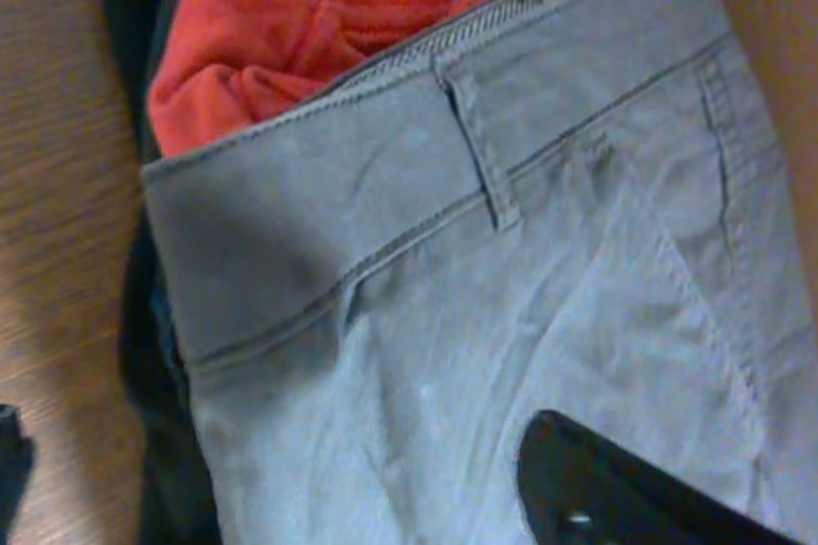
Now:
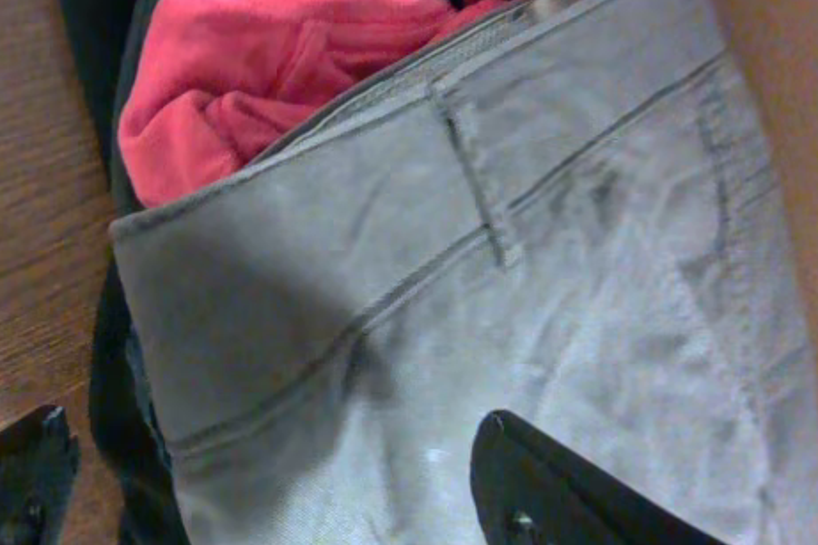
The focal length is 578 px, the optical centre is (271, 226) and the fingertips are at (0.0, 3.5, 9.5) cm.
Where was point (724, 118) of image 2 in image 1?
[727, 98]
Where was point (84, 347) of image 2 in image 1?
[114, 299]
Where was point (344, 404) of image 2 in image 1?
[344, 338]
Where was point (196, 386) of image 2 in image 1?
[210, 312]
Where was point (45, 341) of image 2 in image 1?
[79, 293]
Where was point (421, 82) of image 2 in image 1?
[424, 56]
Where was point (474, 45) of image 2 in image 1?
[477, 24]
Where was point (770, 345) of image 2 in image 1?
[772, 323]
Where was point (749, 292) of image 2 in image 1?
[750, 270]
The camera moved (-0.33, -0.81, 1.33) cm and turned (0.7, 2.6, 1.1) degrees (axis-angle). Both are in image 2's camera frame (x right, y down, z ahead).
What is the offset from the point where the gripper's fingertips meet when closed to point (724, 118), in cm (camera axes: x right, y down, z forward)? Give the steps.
Same point in image 1: (727, 98)
Lens distortion: small
Without the rotation = (727, 98) rotated by (-0.7, -2.6, -1.1) degrees = (682, 101)
Parallax in x = 682 - 724 = -42 px
Pixels from centre = 682 - 271 = 411 px
Depth = (focal length * move right - pixels from centre * move ahead) / parallax = (578 * (-0.33) - 411 * 1.33) / (-42) = (-190.74 - 546.63) / (-42) = -737.37 / (-42) = 17.6 cm
Right of the camera: about 14.0 cm
Down from the camera: about -3.4 cm
Offset = (right, down, depth) - fingertips = (14.0, -3.4, 17.6) - (0.0, 3.5, 9.5) = (14.0, -6.9, 8.1) cm
Between the fingers? no
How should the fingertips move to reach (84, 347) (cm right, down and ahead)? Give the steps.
Same point in image 1: (114, 299)
Lens distortion: small
Without the rotation = (114, 299) rotated by (-0.7, -2.6, -1.1) degrees = (87, 311)
Parallax in y = 311 - 347 = -36 px
Pixels from centre = 311 - 226 = 85 px
Depth = (focal length * move down - pixels from centre * move ahead) / parallax = (578 * (-0.81) - 85 * 1.33) / (-36) = (-468.18 - 113.05) / (-36) = -581.23 / (-36) = 16.1 cm
Right of the camera = (x - centre x) * depth / focal length = (84 - 271) * 16.1 / 578 = -5.2 cm
Down from the camera = (y - centre y) * depth / focal length = (347 - 226) * 16.1 / 578 = 3.4 cm
Offset = (right, down, depth) - fingertips = (-5.2, 3.4, 16.1) - (0.0, 3.5, 9.5) = (-5.2, -0.1, 6.6) cm
Between the fingers? no
